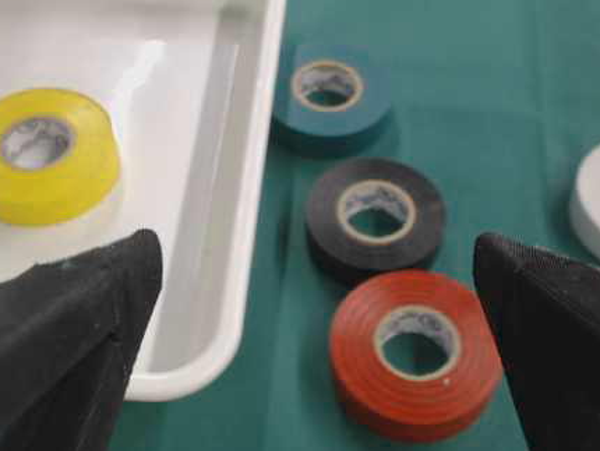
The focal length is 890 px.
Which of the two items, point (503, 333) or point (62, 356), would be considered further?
point (503, 333)

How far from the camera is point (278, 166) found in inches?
17.95

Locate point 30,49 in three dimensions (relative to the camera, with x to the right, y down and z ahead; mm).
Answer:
(-152, -99, 501)

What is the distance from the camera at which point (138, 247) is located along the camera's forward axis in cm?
15.4

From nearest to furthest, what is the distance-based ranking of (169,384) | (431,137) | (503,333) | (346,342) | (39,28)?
(503,333) < (169,384) < (346,342) < (431,137) < (39,28)

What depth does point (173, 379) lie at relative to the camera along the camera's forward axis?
33.4 cm

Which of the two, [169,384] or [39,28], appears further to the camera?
[39,28]

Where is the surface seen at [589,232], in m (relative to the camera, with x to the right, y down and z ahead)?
(0.138, 0.003, 0.423)

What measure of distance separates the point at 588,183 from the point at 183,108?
213 mm

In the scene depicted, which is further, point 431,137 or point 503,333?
point 431,137

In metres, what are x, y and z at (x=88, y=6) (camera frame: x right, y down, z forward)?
(-0.125, -0.129, 0.524)

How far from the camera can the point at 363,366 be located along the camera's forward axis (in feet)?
1.204

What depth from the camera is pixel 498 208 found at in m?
0.442

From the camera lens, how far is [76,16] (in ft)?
1.702

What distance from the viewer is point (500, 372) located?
0.368 m

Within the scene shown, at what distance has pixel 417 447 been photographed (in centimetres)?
36.6

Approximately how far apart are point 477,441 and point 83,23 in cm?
32.3

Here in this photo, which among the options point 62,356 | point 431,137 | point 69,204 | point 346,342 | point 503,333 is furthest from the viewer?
point 431,137

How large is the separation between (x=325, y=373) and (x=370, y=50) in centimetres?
20.8

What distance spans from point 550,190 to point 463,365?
126 millimetres

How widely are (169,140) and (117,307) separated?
328mm

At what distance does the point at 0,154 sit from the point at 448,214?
0.720 feet

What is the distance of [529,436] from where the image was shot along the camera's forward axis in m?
0.137
